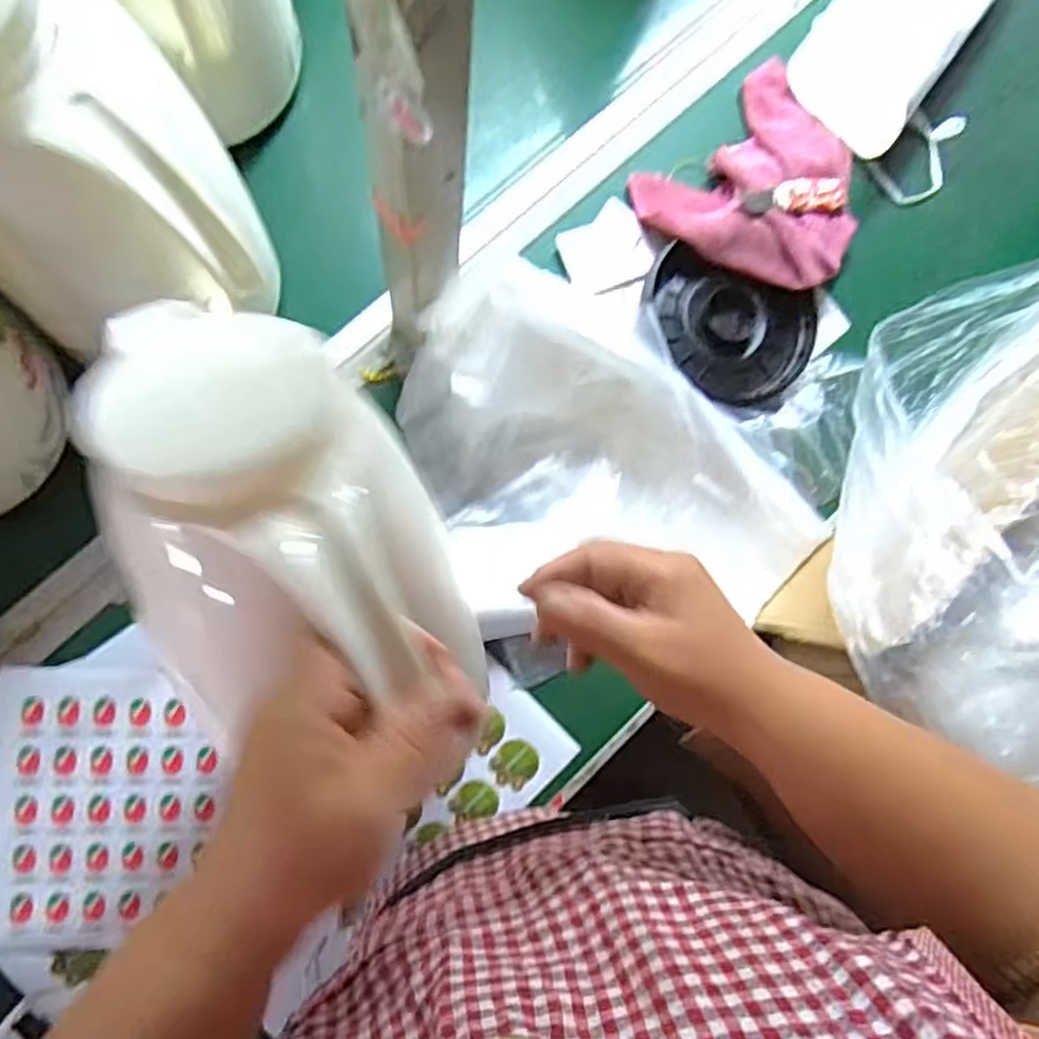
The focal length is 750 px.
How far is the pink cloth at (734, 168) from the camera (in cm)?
59.6
